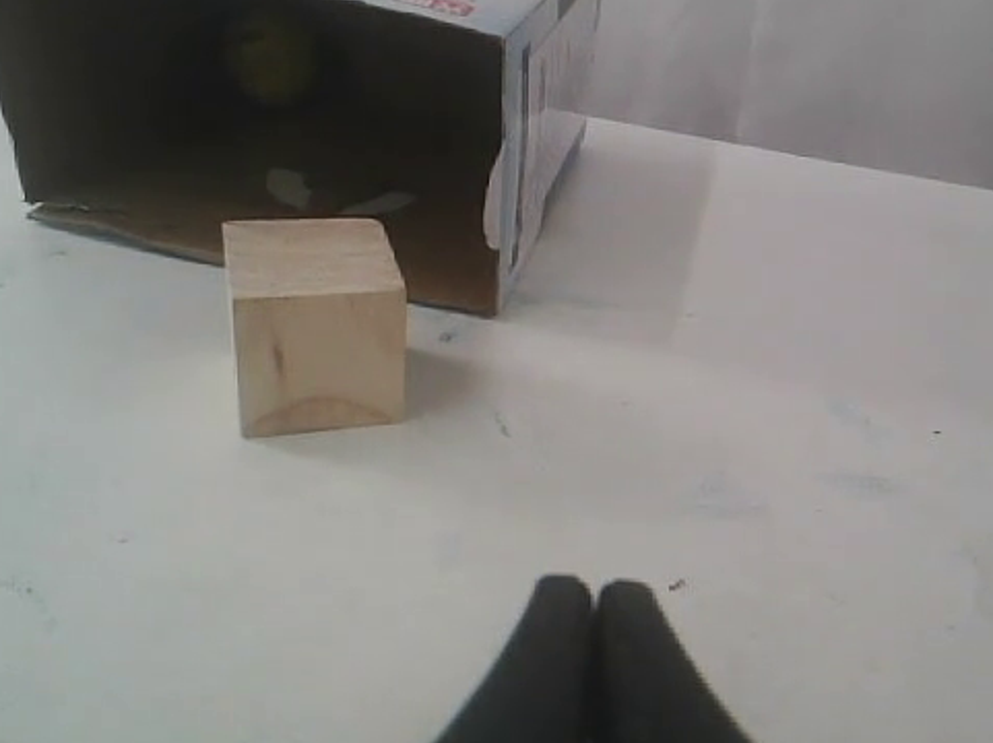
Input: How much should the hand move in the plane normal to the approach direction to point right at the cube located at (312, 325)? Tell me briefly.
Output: Move 9.7 cm to the left and 3.5 cm down.
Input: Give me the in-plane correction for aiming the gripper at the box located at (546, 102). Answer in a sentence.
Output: Aiming the tool tip at the box located at (546, 102) without moving forward requires 1.8 cm to the left and 2.8 cm up.
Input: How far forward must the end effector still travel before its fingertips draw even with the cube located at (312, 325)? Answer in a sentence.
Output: Depth-wise, along the approach, the cube located at (312, 325) lies in front of the fingers by 24.9 cm.
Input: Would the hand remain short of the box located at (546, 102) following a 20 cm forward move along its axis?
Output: yes
